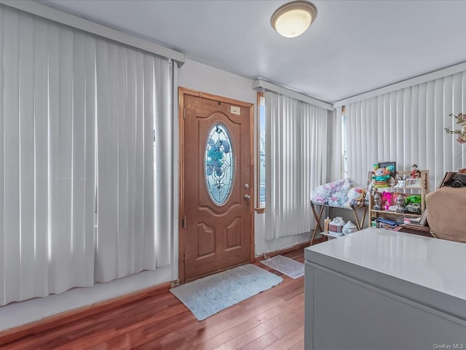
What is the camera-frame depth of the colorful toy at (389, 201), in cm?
302.1
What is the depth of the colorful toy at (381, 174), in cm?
302.0
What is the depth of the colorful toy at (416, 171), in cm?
276.6
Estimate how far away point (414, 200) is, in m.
2.760
